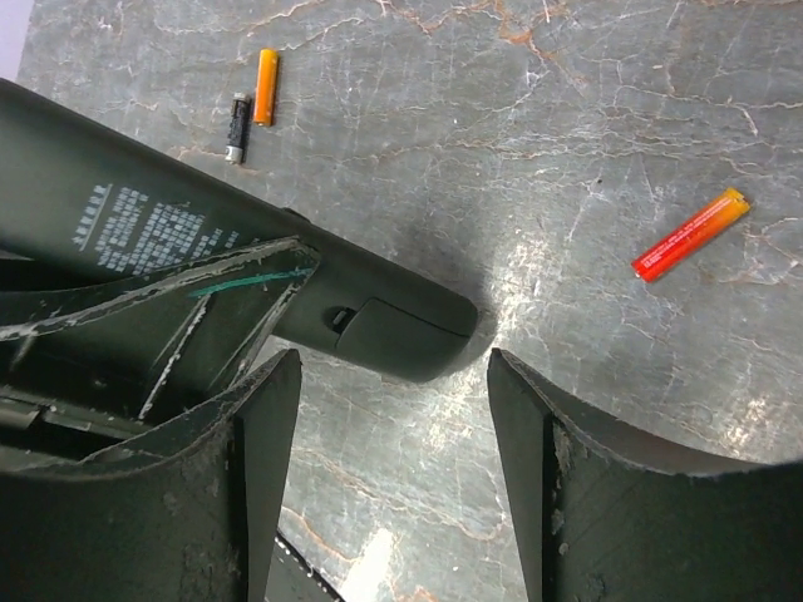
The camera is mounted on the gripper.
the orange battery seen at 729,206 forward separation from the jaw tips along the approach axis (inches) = 2.1
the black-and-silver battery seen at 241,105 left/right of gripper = left
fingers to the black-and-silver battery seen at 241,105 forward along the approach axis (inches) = 8.0
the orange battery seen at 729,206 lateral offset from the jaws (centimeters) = right by 12.0
